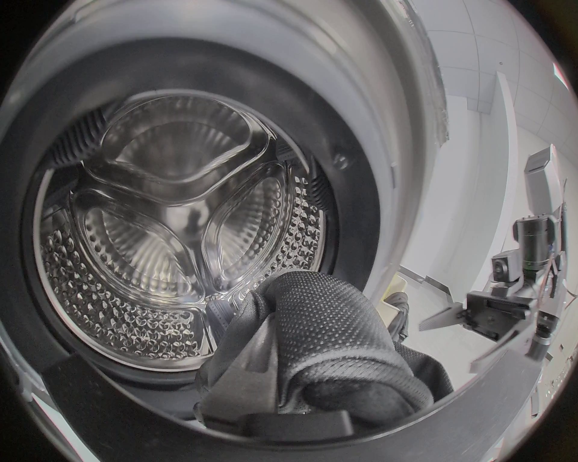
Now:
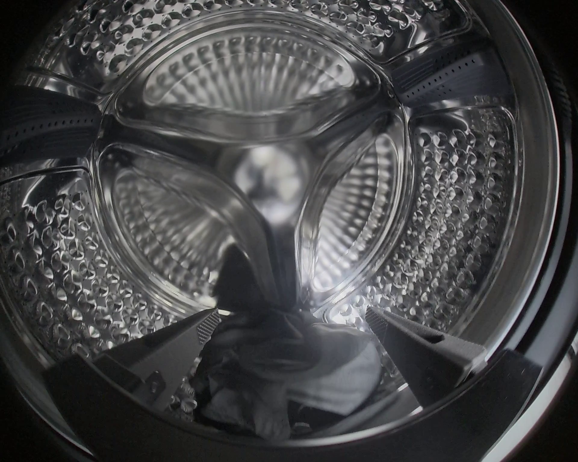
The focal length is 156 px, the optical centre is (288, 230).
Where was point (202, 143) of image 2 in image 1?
[148, 196]
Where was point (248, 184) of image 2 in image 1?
[176, 220]
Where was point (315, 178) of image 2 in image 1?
[215, 215]
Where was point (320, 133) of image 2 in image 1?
[218, 188]
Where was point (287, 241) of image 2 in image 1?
[201, 250]
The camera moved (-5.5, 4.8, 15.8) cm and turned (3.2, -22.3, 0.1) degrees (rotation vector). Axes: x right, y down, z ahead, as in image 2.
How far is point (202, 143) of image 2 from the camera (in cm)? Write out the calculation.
Same point in image 1: (148, 196)
Lens distortion: too large to triangulate
Depth ~ 14.1 cm
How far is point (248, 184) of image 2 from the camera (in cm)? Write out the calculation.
Same point in image 1: (176, 220)
Lens distortion: too large to triangulate
Depth ~ 16.6 cm
